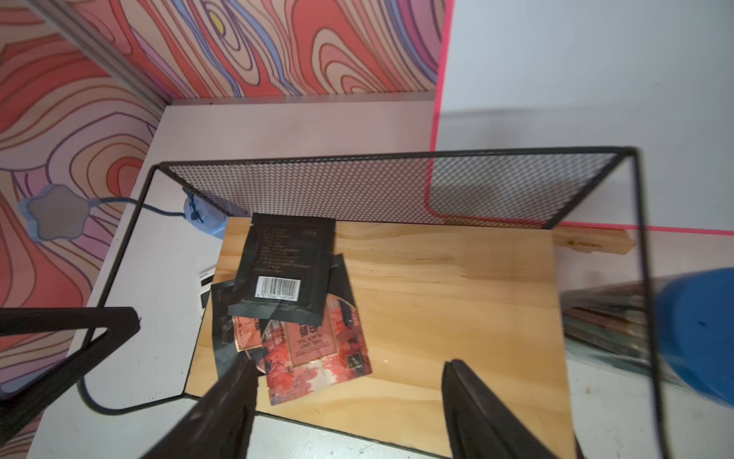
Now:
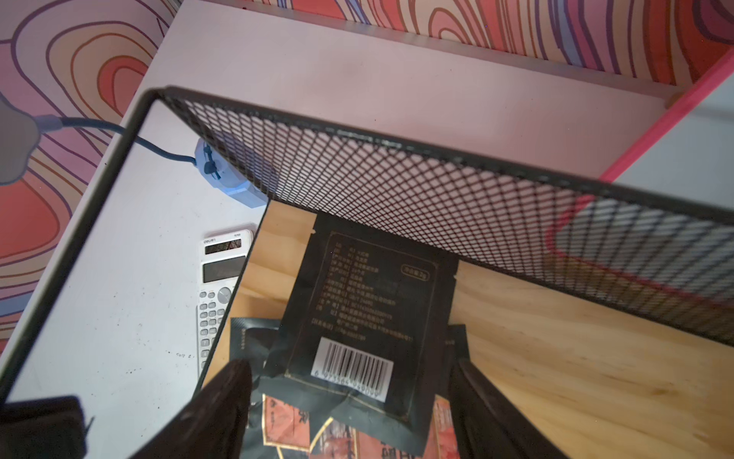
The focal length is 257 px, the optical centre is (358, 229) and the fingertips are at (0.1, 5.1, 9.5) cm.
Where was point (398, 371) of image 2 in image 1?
[303, 284]
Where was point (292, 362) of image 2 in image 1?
[245, 293]
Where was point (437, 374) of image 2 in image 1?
[326, 282]
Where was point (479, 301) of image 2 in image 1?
[348, 240]
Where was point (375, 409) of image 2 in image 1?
[292, 306]
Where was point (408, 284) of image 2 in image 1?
[306, 239]
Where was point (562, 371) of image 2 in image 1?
[396, 264]
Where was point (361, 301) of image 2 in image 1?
[280, 253]
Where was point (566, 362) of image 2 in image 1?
[395, 258]
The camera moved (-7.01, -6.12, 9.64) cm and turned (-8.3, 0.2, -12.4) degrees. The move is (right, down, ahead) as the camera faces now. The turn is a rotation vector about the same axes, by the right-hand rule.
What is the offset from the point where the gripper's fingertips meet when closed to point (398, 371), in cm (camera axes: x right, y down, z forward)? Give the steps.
Same point in image 1: (303, 284)
Lens distortion: small
With the camera's turn undone = (303, 284) rotated by (8.3, -0.2, 12.4) degrees = (297, 233)
Parallax in y = 233 - 371 = -138 px
Pixels from centre = 233 - 229 = 4 px
Depth = (focal length * move down - pixels from centre * move ahead) / parallax = (257 * (-6.12) - 4 * 9.64) / (-138) = (-1572.84 - 38.56) / (-138) = -1611.4 / (-138) = 11.7 cm
Right of the camera ≈ 1.8 cm
Down from the camera ≈ 6.0 cm
Offset = (right, down, depth) - fingertips = (1.8, 6.0, 11.7) - (0.1, 5.1, 9.5) = (1.7, 0.9, 2.2) cm
Would closing now pinch that exact spot? no
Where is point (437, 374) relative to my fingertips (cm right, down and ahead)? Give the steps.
Same point in image 1: (326, 282)
Lens distortion: small
With the camera's turn undone = (326, 282) rotated by (8.3, -0.2, 12.4) degrees = (319, 236)
Parallax in y = 236 - 374 = -138 px
Pixels from centre = 236 - 229 = 7 px
Depth = (focal length * move down - pixels from centre * move ahead) / parallax = (257 * (-6.12) - 7 * 9.64) / (-138) = (-1572.84 - 67.48) / (-138) = -1640.32 / (-138) = 11.9 cm
Right of the camera ≈ 3.7 cm
Down from the camera ≈ 6.3 cm
Offset = (right, down, depth) - fingertips = (3.7, 6.3, 11.9) - (0.1, 5.1, 9.5) = (3.6, 1.2, 2.4) cm
Would closing now pinch that exact spot? no
